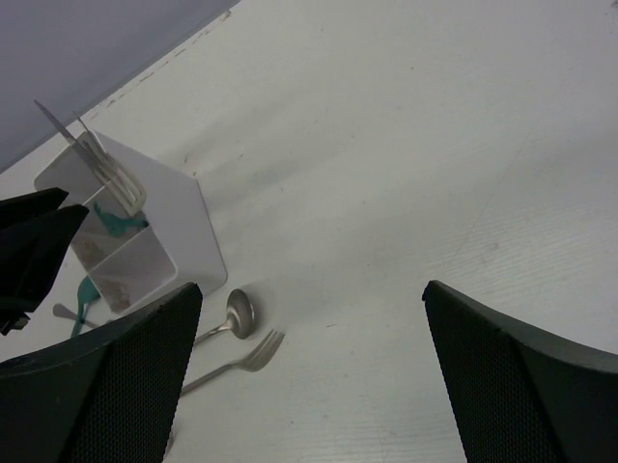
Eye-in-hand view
Estimate the real-world distance between the spoon at (237, 313) and the box at (188, 228). (in centimetres) Just the number.
10.1
Estimate the real-world distance between the fork at (256, 352) and the point at (523, 260). (in centimetres) Just the number.
25.0
Estimate the real-world distance between the point at (434, 227) and the point at (455, 447). (in centimetres) Just the number.
16.8
Estimate the real-world distance between the point at (129, 80) and the point at (379, 242). (in centimetres) Just the number.
47.8
Estimate the real-world distance between the point at (167, 418) and the point at (35, 365). (in centimetres) Just the number.
5.4
Say whether the box at (188, 228) is located less than 60cm from the camera that shot this. (Y/N)
Y
What's the distance to the spoon at (237, 313) from the camera position? (in centimetres) Just the number.
36.4
